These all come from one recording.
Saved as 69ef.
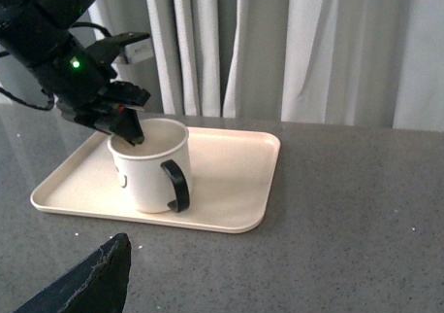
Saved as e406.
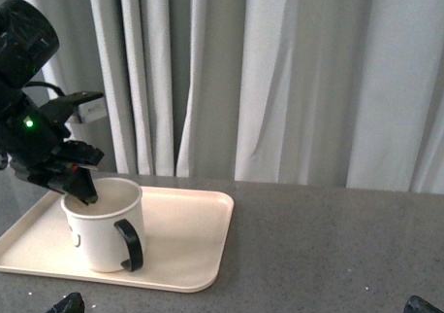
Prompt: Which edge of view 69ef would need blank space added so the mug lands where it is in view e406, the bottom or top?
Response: top

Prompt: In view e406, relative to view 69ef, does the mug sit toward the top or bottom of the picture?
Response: bottom

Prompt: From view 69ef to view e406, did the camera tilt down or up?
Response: up

